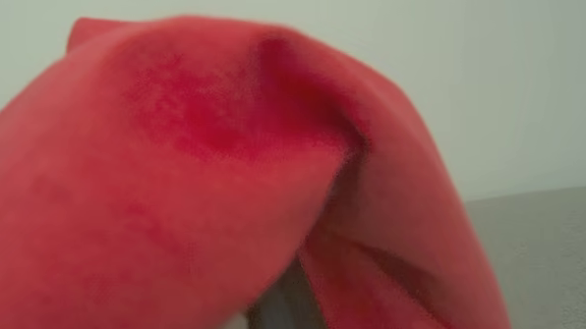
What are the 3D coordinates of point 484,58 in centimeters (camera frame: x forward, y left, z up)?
(54.2, -21.0, 11.7)

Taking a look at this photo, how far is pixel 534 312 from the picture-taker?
0.350 metres

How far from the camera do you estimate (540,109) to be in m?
0.560

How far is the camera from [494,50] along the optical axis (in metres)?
0.538

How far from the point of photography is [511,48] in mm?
537

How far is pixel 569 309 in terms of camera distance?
34.3 centimetres

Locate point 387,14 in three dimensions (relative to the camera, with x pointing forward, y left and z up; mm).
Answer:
(527, -103, 164)

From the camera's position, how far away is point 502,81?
550 mm

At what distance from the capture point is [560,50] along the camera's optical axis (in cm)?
53.5

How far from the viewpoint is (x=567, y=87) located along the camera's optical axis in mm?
549

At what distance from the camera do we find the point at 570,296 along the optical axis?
1.165 feet
